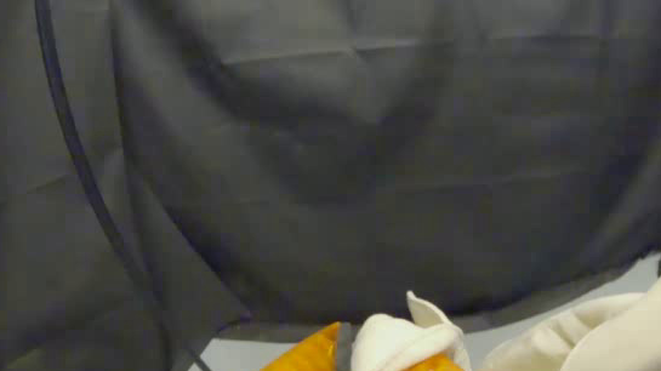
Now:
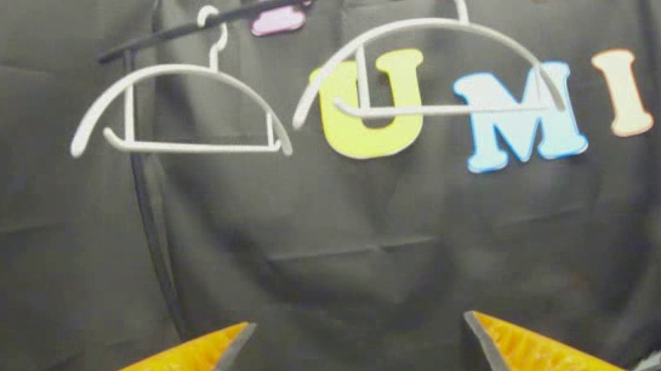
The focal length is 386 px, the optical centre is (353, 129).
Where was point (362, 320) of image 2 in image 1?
[325, 144]
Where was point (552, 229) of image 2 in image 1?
[559, 53]
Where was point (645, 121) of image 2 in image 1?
out of view
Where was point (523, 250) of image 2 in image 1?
[523, 71]
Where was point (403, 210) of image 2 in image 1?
[381, 10]
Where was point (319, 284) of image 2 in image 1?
[278, 97]
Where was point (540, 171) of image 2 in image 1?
out of view
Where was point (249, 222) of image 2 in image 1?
[203, 28]
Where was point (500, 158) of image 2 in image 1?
out of view
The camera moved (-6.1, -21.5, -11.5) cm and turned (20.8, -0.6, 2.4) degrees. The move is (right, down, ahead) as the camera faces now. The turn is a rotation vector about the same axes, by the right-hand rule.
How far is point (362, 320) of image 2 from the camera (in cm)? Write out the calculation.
Same point in image 1: (325, 144)
Lens distortion: too large to triangulate
Depth by eye ≈ 83.1 cm
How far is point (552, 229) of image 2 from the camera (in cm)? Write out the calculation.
Same point in image 1: (559, 53)
Lens distortion: too large to triangulate
Depth by eye ≈ 82.8 cm
